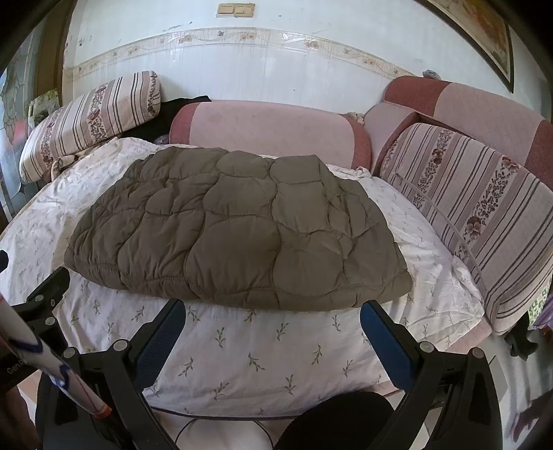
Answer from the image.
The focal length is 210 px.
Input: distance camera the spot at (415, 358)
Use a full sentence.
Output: The estimated depth of the spot at (415, 358) from the camera is 2.2 inches.
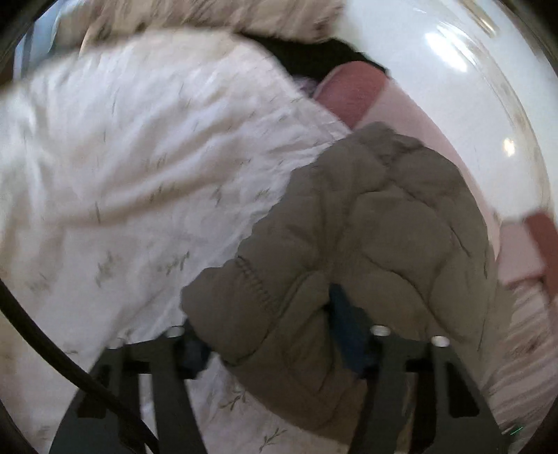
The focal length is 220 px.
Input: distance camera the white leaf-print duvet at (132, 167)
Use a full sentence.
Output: The estimated depth of the white leaf-print duvet at (132, 167) from the camera is 5.7 inches.
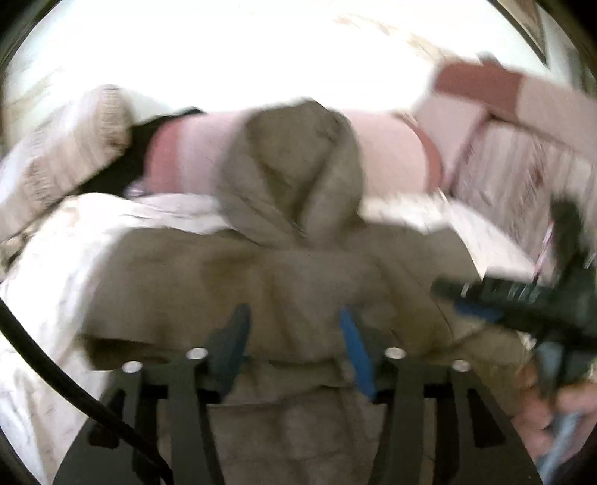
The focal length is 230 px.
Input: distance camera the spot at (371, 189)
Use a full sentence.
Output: The estimated depth of the spot at (371, 189) from the camera is 20.9 inches.
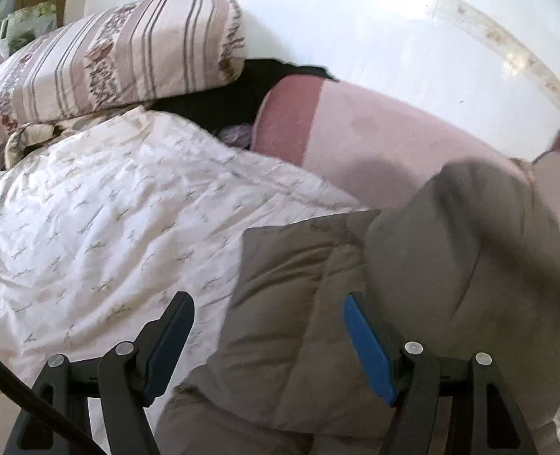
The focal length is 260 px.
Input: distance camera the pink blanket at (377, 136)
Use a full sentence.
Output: The estimated depth of the pink blanket at (377, 136) from the camera is 16.3 inches.
